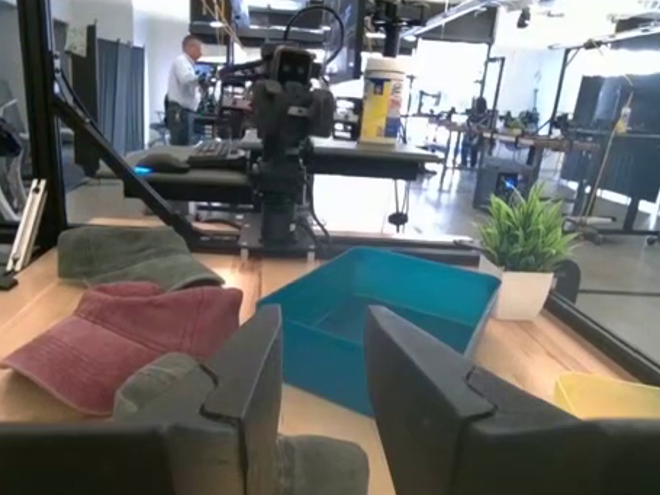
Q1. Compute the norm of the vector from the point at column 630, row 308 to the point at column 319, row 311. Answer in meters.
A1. 3.23

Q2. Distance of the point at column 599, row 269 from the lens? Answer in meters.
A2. 3.87

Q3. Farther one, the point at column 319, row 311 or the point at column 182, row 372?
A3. point at column 319, row 311

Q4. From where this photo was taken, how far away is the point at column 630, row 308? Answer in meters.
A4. 3.15

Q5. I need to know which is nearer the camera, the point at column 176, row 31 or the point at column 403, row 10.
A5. point at column 403, row 10

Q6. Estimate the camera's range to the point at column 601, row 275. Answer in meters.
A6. 3.72

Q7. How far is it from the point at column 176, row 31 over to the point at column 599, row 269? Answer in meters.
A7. 4.28

